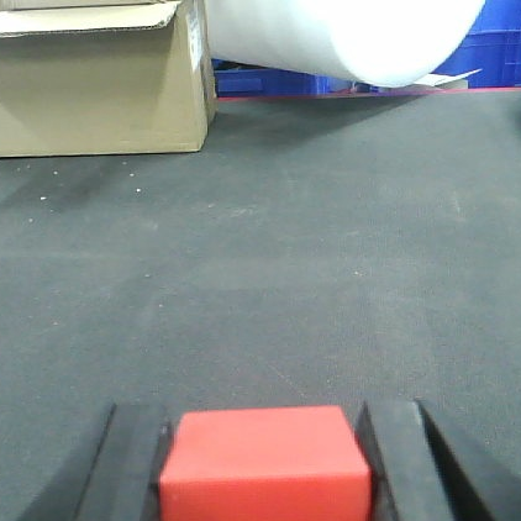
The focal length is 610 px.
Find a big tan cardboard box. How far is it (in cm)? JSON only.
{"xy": [114, 79], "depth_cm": 104.2}
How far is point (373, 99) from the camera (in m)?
1.30
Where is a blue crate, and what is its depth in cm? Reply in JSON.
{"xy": [503, 54], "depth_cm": 152.9}
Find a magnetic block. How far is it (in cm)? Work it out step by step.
Pixel: (264, 488)
Opposite edges: (161, 499), (369, 499)
Apparent span = 369 - 161 = 208 px
Actual span ~ 3.1 cm
Distance = focal length * actual span / apparent span = 610 * 3.1 / 208 = 9.1 cm
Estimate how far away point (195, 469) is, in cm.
9.3
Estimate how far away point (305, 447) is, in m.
0.10
